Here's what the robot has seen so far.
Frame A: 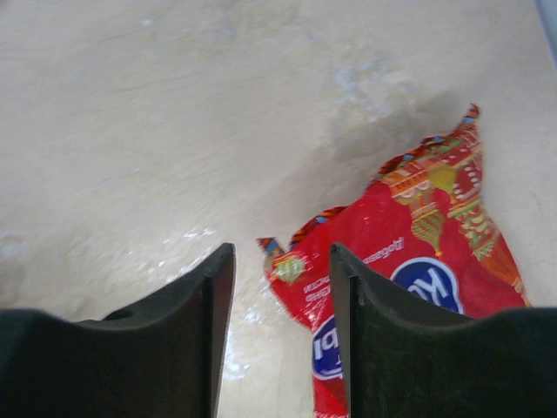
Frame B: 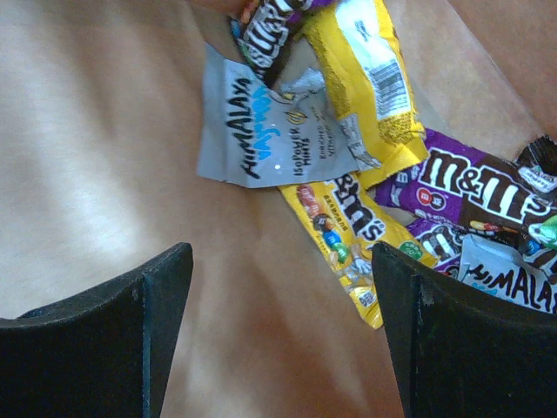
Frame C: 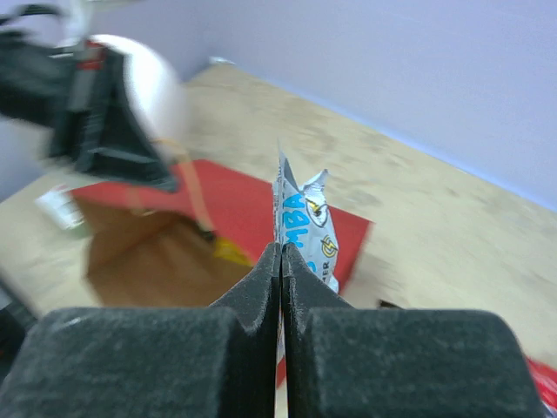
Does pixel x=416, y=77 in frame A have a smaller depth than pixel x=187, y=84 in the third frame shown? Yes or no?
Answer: yes
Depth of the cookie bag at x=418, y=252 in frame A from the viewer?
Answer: around 21.1 cm
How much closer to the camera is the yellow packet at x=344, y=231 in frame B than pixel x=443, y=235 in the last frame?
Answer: 37.0 cm
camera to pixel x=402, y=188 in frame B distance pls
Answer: around 24.5 cm
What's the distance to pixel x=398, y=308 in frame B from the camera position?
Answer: around 11.6 cm
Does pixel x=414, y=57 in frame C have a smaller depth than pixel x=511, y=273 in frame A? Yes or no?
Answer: no
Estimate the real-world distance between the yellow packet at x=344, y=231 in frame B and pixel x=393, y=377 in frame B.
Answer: around 11.4 cm
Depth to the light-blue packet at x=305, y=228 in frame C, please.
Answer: around 17.3 cm
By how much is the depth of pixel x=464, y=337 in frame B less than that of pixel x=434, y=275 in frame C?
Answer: 49.6 cm
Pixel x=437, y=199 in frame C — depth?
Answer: around 66.3 cm
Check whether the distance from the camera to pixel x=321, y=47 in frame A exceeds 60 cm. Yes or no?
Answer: no
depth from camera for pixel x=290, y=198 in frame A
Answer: around 29.6 cm
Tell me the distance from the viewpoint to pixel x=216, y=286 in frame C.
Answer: around 53.6 cm
